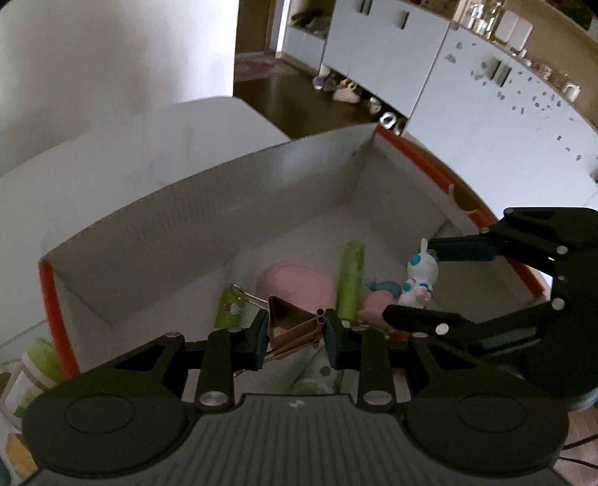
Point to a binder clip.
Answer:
[288,325]

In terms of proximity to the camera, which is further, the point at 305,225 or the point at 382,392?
the point at 305,225

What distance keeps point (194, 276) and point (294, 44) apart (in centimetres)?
269.0

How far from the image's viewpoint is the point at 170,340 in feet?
0.30

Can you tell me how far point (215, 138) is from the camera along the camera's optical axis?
33.1 cm

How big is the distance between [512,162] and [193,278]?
166.5cm

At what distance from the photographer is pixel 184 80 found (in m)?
0.87

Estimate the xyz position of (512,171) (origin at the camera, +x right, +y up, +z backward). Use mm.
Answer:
(1212, 439, -1170)

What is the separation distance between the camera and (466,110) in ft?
4.08

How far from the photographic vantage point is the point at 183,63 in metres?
0.81

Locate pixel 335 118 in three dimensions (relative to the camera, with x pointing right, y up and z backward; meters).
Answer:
(0.275, 0.916, -1.785)

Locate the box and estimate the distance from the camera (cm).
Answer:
(150,239), 15.7 cm

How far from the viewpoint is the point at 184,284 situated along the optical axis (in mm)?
214

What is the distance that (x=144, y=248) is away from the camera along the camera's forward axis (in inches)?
6.24

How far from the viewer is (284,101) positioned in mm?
1825

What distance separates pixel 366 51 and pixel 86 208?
2.04 metres

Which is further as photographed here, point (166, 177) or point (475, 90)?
point (475, 90)

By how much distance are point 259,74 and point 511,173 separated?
2022 mm

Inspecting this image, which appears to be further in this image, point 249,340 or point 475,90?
point 475,90
